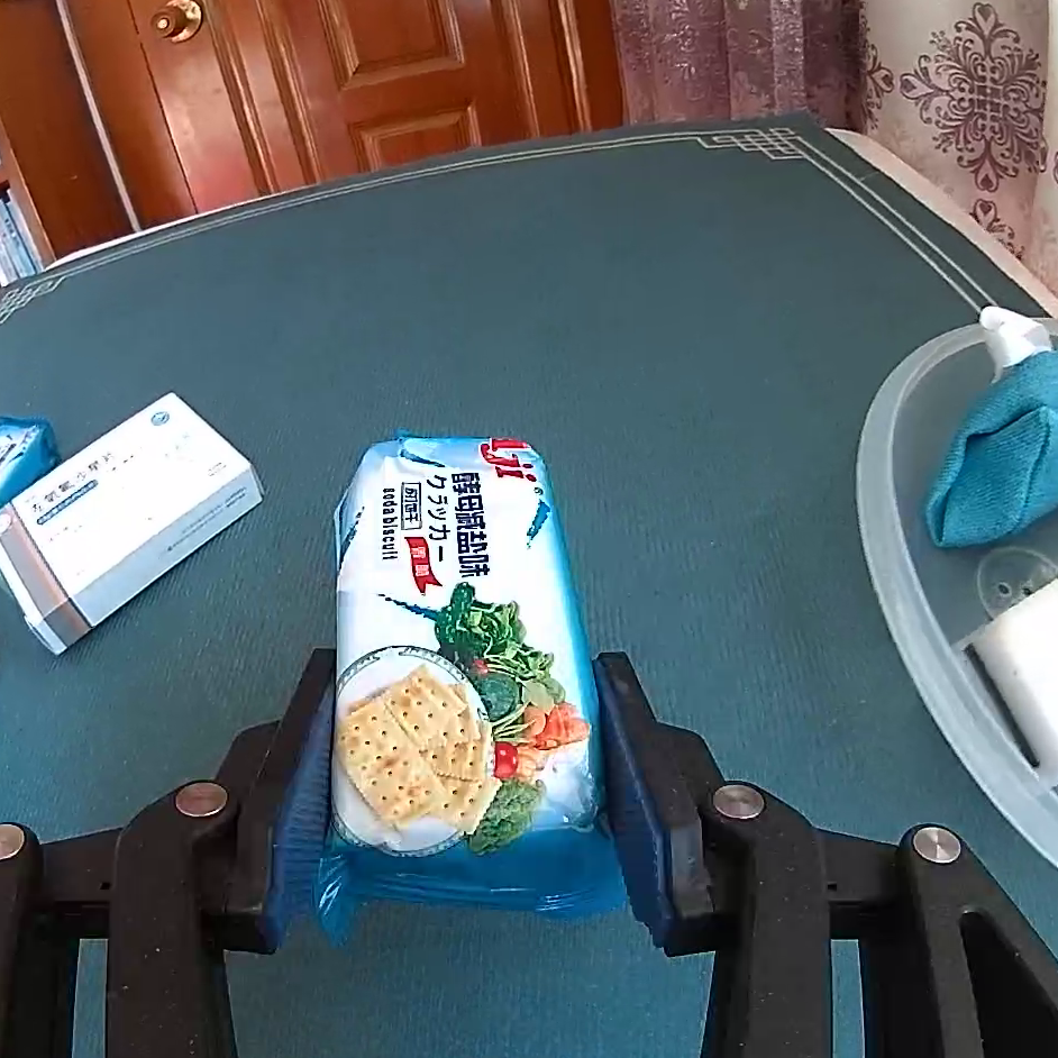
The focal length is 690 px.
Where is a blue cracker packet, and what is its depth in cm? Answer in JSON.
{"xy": [466, 747], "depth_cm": 9.7}
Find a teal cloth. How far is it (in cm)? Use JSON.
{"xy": [1040, 438], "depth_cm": 14.0}
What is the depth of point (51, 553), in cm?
21.5
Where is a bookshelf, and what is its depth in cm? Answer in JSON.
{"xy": [48, 200], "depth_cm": 81.2}
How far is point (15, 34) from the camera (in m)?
0.682
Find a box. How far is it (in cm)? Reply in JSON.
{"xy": [161, 483], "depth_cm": 23.8}
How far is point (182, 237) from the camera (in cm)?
51.5
